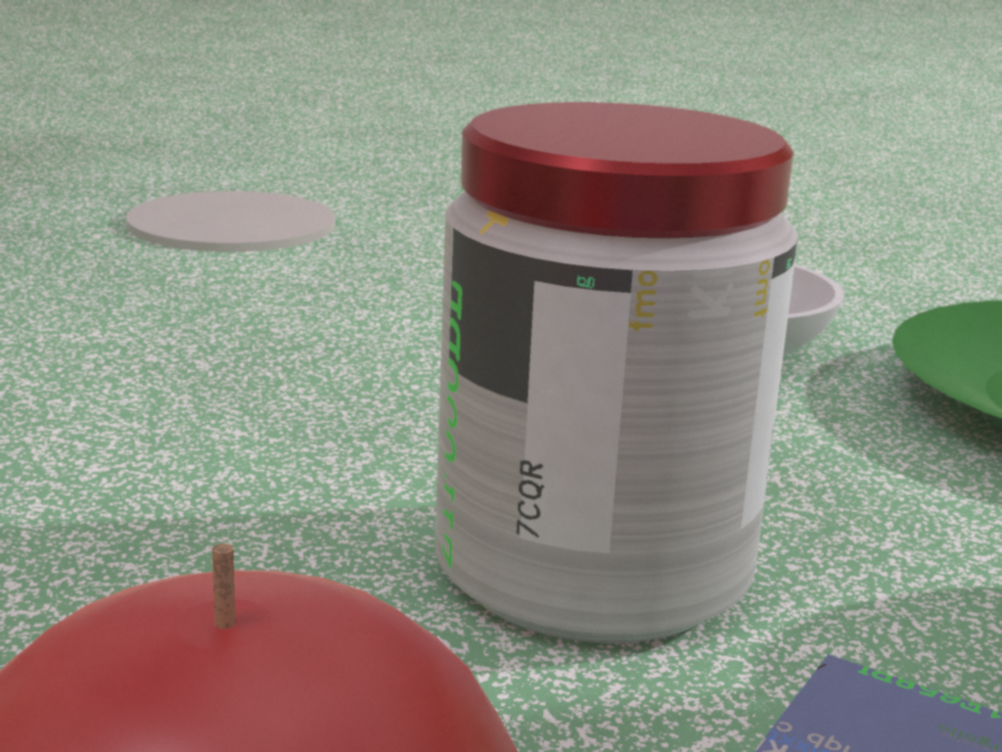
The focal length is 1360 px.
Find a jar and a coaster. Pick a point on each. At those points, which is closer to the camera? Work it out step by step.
Jar: at (611, 364), depth ~ 27.1 cm
Coaster: at (230, 221), depth ~ 60.3 cm
Compare the depths: 27.1 < 60.3
Answer: jar
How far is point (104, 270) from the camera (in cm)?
54.1
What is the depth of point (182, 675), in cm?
15.5
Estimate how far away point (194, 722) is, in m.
0.150
